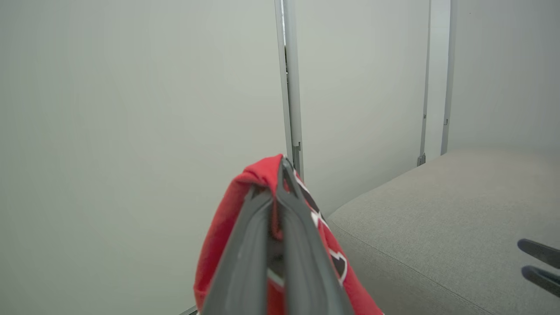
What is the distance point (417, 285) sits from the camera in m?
0.383

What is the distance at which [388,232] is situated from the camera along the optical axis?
0.486m

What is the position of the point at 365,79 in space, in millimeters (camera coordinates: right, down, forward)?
(387, -328, 959)

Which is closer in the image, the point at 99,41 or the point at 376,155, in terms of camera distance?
the point at 99,41

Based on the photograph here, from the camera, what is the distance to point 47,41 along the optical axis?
1.276 ft

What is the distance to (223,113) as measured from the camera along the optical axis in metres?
0.622

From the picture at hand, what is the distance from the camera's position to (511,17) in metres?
0.815

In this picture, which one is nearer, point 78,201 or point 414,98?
point 78,201

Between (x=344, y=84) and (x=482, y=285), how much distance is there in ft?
2.469

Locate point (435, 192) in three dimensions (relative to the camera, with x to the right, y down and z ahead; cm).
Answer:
(45.4, 11.8, 60.7)

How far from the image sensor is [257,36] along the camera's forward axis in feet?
2.107

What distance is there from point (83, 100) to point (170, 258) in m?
0.458

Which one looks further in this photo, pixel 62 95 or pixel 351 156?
pixel 351 156

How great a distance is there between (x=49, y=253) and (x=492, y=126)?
166.4 centimetres

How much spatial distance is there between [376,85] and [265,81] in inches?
24.26

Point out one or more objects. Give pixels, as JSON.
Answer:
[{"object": "red cloth", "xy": [228, 228]}]

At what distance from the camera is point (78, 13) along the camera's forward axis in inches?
16.10

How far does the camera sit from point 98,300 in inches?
19.98
